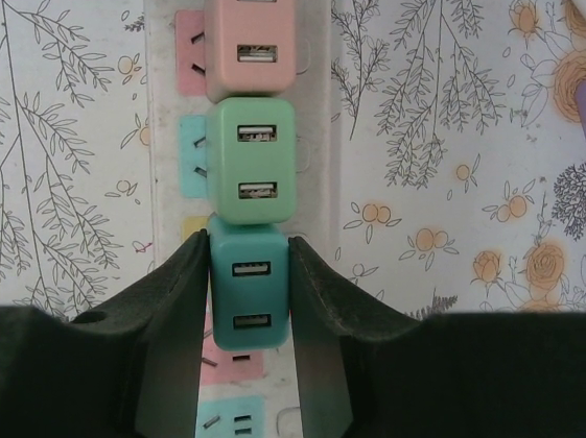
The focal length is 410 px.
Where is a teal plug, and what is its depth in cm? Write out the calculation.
Location: (248, 254)
Endpoints: (247, 226), (252, 348)
Size in pixels = √((252 - 247)² + (348 - 226)²) = 122 px
Physical size ≈ 4.0 cm
Distance = focal length × physical size / size in pixels = 410 × 4.0 / 122 = 13.4 cm
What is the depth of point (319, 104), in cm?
19.4
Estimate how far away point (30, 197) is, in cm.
18.9
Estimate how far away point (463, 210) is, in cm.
23.0
